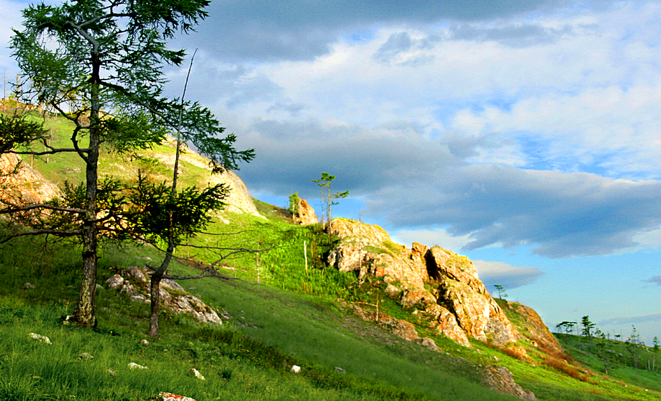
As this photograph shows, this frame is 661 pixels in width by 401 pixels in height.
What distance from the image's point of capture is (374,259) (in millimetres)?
64485

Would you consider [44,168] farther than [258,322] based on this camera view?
Yes

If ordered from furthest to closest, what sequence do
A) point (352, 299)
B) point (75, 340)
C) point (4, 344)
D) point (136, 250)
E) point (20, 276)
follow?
point (352, 299) → point (136, 250) → point (20, 276) → point (75, 340) → point (4, 344)

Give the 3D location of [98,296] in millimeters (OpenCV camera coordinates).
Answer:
(-10866, 4540, 19171)

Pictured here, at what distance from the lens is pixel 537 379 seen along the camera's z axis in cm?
5045

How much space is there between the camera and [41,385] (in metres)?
7.03

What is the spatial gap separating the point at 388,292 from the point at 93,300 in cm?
5057

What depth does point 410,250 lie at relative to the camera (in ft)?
242

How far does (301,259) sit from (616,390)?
173ft

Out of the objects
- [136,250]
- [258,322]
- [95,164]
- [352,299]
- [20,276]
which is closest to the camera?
[95,164]

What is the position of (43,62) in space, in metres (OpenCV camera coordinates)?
(-9.39, -4.53, 13.29)

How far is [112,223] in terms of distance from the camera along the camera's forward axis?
598 inches

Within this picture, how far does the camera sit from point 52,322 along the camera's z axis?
13.5m

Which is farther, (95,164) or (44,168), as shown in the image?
(44,168)

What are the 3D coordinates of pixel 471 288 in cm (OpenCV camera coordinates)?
(2523, 1577, 7022)

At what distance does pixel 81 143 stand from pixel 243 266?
134 feet

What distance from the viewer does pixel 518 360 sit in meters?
59.0

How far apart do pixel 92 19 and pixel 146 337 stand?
1255 cm

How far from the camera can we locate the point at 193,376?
447 inches

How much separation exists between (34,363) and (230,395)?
401 centimetres

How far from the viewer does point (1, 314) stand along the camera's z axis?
12.8 metres

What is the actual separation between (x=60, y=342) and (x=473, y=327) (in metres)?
62.9
